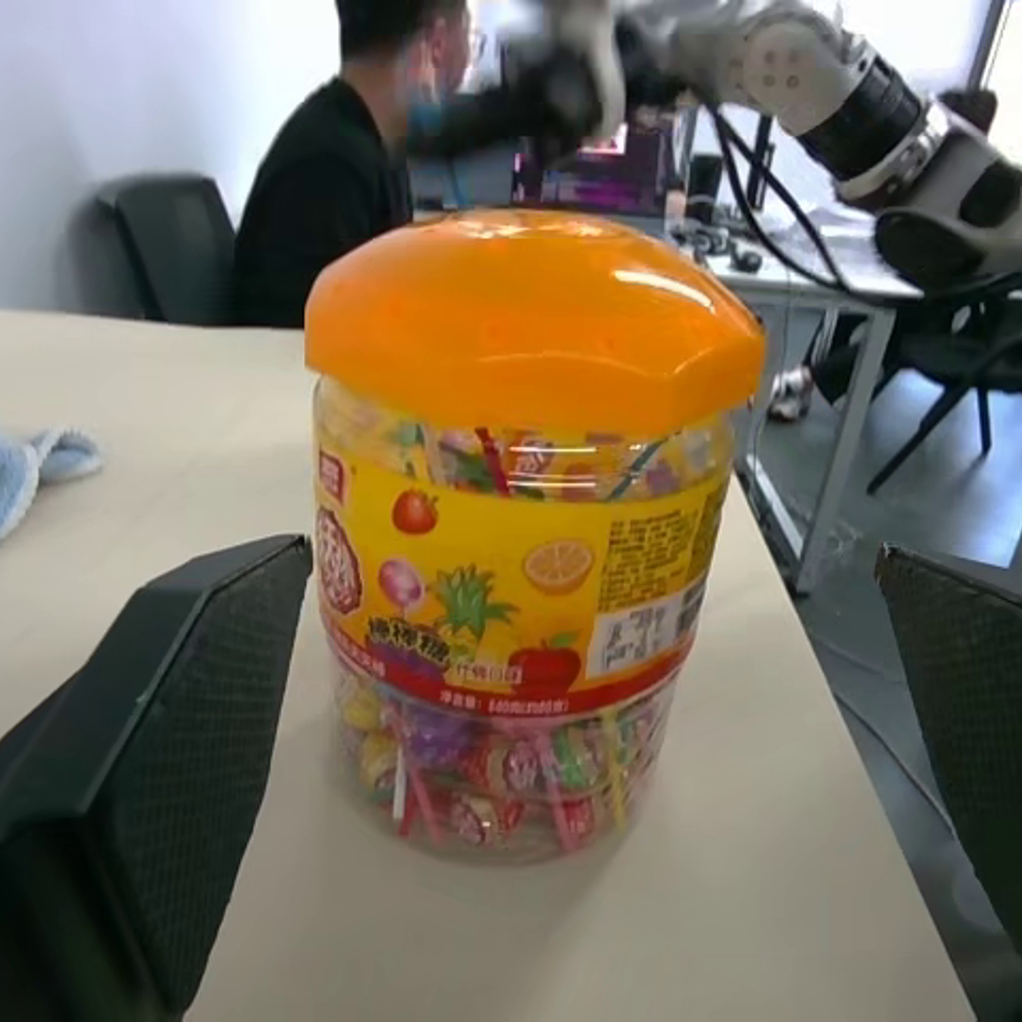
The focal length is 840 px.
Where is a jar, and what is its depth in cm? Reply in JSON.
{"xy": [522, 514], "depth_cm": 19.7}
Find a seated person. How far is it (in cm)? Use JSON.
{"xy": [354, 171], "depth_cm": 95.5}
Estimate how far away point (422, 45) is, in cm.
94.9
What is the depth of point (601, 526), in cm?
20.2
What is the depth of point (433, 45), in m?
0.952
